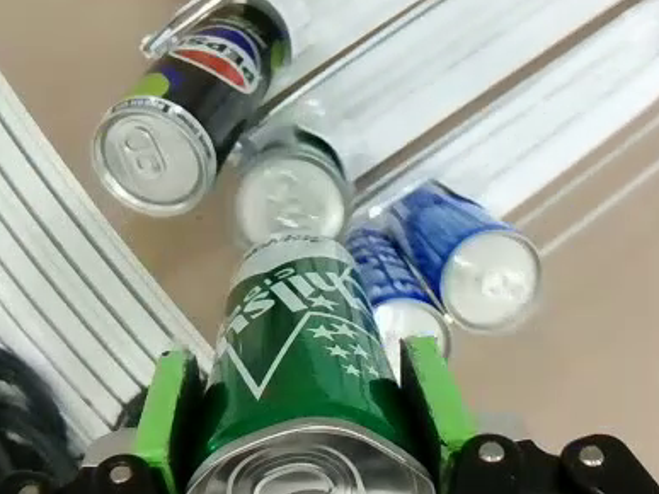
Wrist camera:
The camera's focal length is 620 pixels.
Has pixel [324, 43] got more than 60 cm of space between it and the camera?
No.
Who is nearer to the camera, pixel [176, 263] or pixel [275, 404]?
pixel [275, 404]
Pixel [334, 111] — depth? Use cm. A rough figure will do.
40
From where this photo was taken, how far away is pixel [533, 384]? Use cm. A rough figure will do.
43
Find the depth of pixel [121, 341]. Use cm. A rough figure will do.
48
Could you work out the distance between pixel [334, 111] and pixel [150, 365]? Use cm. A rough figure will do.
24
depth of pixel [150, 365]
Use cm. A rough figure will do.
47
